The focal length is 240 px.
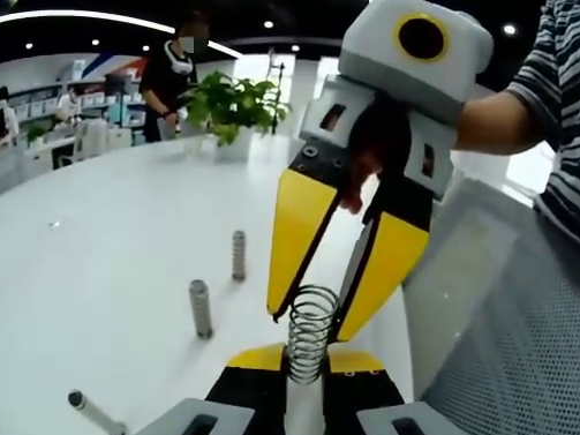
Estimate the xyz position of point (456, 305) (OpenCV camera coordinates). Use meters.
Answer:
(0.215, 0.113, 0.250)

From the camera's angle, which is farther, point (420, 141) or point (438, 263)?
point (438, 263)

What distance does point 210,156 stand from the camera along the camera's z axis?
0.87 metres

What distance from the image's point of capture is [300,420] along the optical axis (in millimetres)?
124

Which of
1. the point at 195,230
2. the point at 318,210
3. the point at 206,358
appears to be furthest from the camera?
the point at 195,230

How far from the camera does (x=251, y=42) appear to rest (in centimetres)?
387.4

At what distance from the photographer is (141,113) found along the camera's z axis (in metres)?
3.95

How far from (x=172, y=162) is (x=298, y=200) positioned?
2.777 feet

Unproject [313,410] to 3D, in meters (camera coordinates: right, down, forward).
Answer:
(0.013, 0.135, 0.133)

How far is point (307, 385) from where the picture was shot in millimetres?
152

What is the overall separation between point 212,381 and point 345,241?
0.944 ft

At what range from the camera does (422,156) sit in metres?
0.10

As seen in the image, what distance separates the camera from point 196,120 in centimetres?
79.7

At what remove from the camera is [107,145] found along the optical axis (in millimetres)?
2069

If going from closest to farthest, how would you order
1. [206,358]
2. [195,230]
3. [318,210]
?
[318,210], [206,358], [195,230]

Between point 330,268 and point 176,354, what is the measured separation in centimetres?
21.0

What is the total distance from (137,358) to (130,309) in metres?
0.06

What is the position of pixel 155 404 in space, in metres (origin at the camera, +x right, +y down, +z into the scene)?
(-0.100, 0.129, 0.115)

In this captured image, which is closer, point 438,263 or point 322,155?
point 322,155

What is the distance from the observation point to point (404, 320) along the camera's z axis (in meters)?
0.22

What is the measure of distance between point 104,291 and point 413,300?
407mm

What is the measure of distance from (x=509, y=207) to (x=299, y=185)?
0.956 ft
